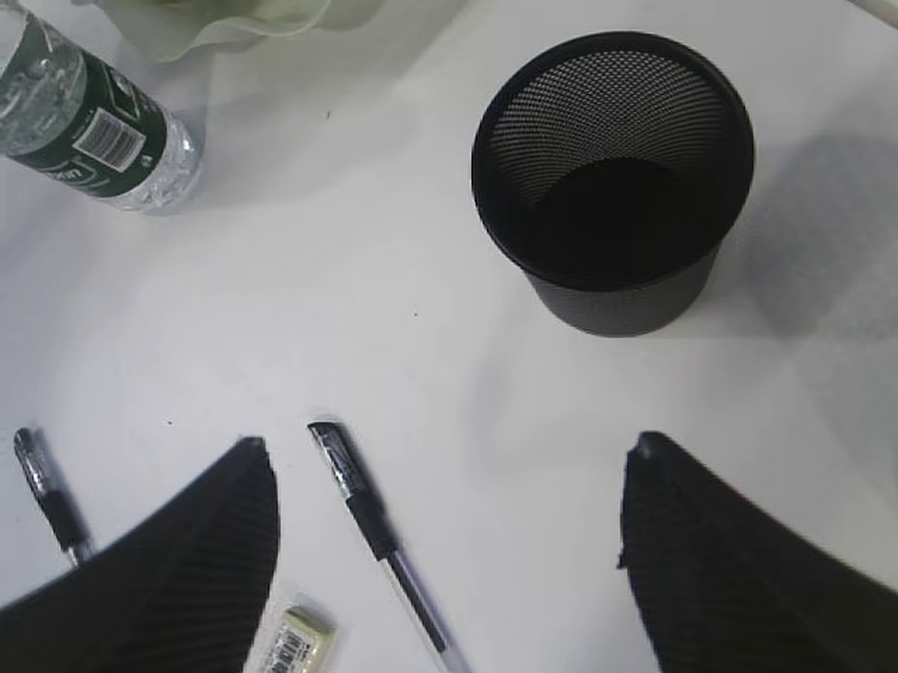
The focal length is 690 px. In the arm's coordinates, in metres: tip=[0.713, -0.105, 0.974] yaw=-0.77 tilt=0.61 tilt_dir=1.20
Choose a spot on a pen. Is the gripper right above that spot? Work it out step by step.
Pen: at (366, 508)
Spot straight below the gripper: (549, 421)
Offset right in the picture ≈ -0.082 m
Offset up in the picture ≈ -0.038 m
Picture right, in the arm's axes = (cos(yaw), sin(yaw)) = (cos(-0.77), sin(-0.77)) = (0.718, -0.696)
Picture up, in the arm's axes = (-sin(yaw), cos(yaw)) = (0.696, 0.718)
Move = offset right × picture right + offset up × picture up = -0.082 × (0.718, -0.696) + (-0.038) × (0.696, 0.718) = (-0.085, 0.030) m
New position = tip + move = (0.713, -0.105) + (-0.085, 0.030) = (0.628, -0.075) m
Distance to move = √((-0.085)² + 0.030²) = 0.090 m
Lined up (within 0.02 m)? 0.090 ≥ 0.02, so no
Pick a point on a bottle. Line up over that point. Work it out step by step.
Bottle: at (76, 122)
Spot straight below the gripper: (549, 421)
Offset right in the picture ≈ -0.191 m
Offset up in the picture ≈ 0.128 m
Picture right, in the arm's axes = (cos(yaw), sin(yaw)) = (cos(-0.77), sin(-0.77)) = (0.718, -0.696)
Picture up, in the arm's axes = (-sin(yaw), cos(yaw)) = (0.696, 0.718)
Move = offset right × picture right + offset up × picture up = -0.191 × (0.718, -0.696) + 0.128 × (0.696, 0.718) = (-0.048, 0.225) m
New position = tip + move = (0.713, -0.105) + (-0.048, 0.225) = (0.665, 0.120) m
Distance to move = √((-0.048)² + 0.225²) = 0.230 m
Already lined up (within 0.02 m)? 0.230 ≥ 0.02, so no
